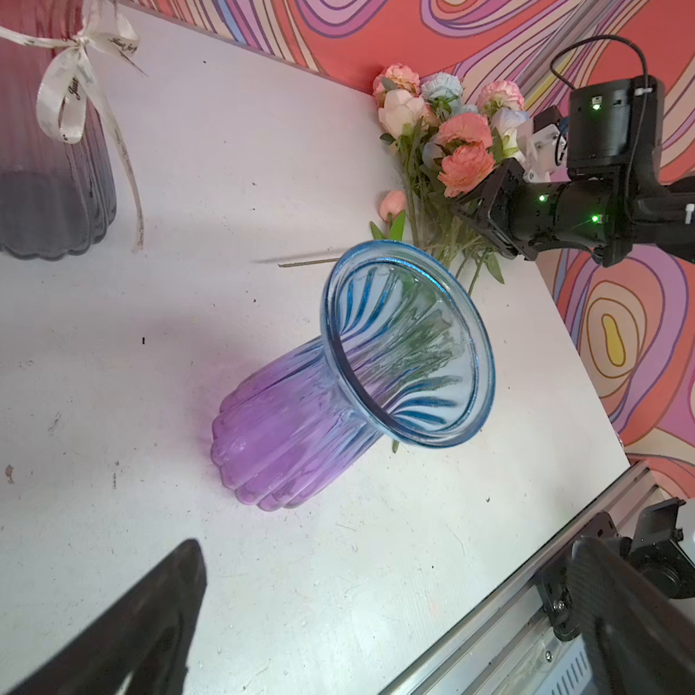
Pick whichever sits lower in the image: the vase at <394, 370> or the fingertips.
the fingertips
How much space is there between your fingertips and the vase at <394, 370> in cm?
13.3 centimeters
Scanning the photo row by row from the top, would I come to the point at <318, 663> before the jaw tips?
no
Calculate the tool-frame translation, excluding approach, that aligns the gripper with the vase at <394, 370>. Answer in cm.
right 0.6 centimeters; down 2.5 centimeters
